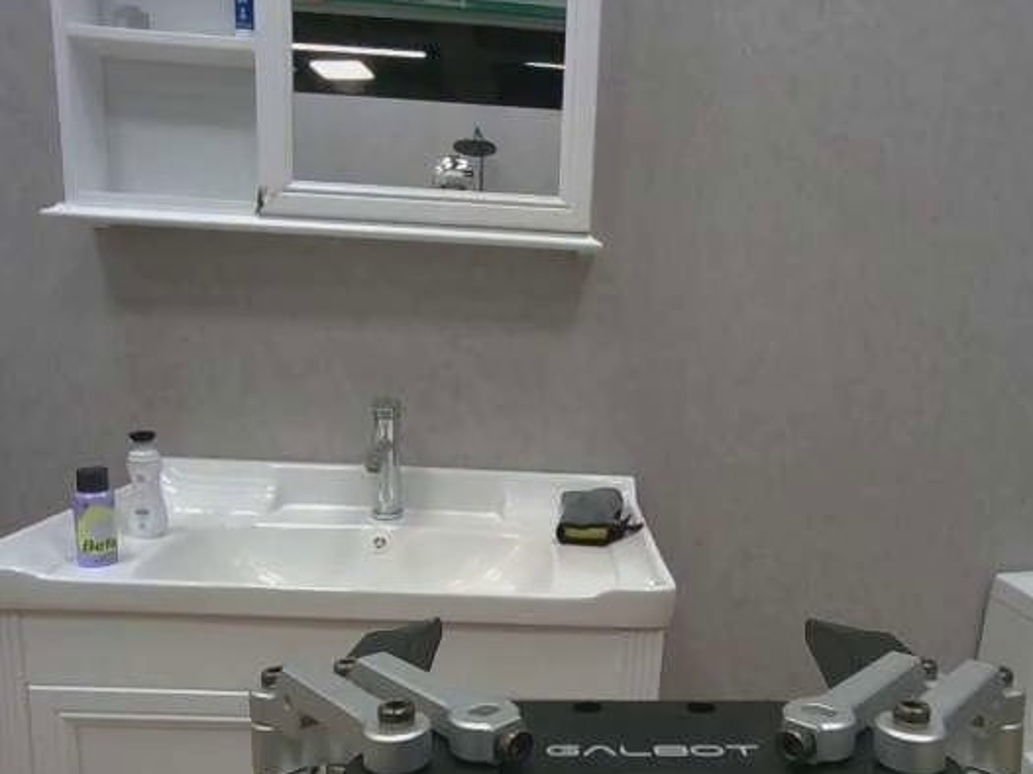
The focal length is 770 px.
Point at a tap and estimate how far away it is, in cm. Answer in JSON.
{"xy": [389, 411], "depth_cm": 117.3}
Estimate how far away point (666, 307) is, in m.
1.258
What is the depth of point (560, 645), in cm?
87.2
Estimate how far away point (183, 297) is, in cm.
121.3
